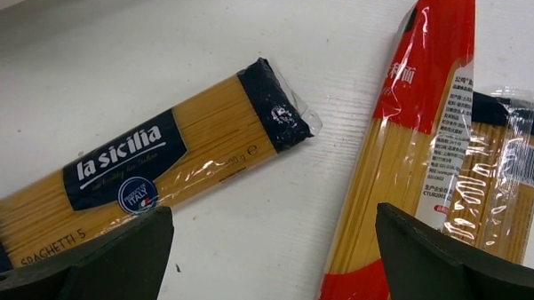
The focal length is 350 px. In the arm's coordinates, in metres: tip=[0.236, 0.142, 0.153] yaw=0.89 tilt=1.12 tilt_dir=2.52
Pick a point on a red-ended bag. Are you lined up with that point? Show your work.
Red-ended bag: pixel (384, 182)
Going straight down, the gripper lands at: (301, 230)
Gap right in the picture ≈ 0.060 m
Gap up in the picture ≈ 0.028 m
Picture right, in the arm's axes = (cos(yaw), sin(yaw)) = (cos(0.89), sin(0.89)) = (0.629, 0.777)
Picture up, in the arm's axes = (-sin(yaw), cos(yaw)) = (-0.777, 0.629)
Move = gap right × picture right + gap up × picture up = 0.060 × (0.629, 0.777) + 0.028 × (-0.777, 0.629) = (0.016, 0.064) m
New position = tip + move = (0.236, 0.142) + (0.016, 0.064) = (0.252, 0.206) m
Length of the move = √(0.016² + 0.064²) = 0.066 m
Lined up (within 0.02 m)? 0.066 ≥ 0.02, so no
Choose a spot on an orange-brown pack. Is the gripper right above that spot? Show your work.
Orange-brown pack: pixel (501, 182)
Going straight down, the gripper lands at: (301, 230)
Gap right in the picture ≈ 0.141 m
Gap up in the picture ≈ 0.028 m
Picture right, in the arm's axes = (cos(yaw), sin(yaw)) = (cos(0.89), sin(0.89)) = (0.629, 0.777)
Picture up, in the arm's axes = (-sin(yaw), cos(yaw)) = (-0.777, 0.629)
Move = gap right × picture right + gap up × picture up = 0.141 × (0.629, 0.777) + 0.028 × (-0.777, 0.629) = (0.067, 0.127) m
New position = tip + move = (0.236, 0.142) + (0.067, 0.127) = (0.303, 0.269) m
Length of the move = √(0.067² + 0.127²) = 0.144 m
Lined up (within 0.02 m)? 0.144 ≥ 0.02, so no
